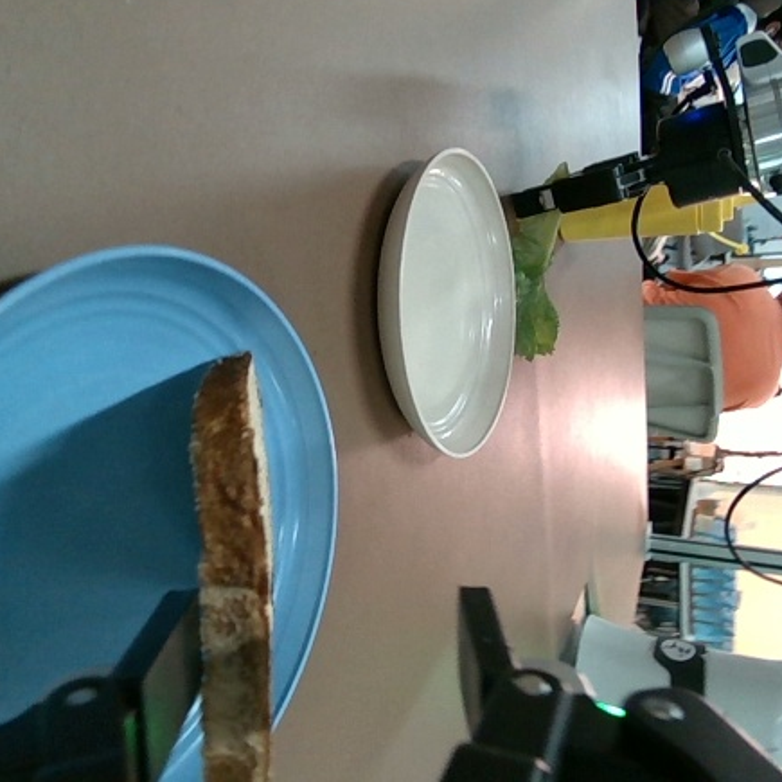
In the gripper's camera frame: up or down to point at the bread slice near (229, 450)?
up

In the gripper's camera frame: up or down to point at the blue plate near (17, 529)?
up

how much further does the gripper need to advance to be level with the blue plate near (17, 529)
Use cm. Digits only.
3.4

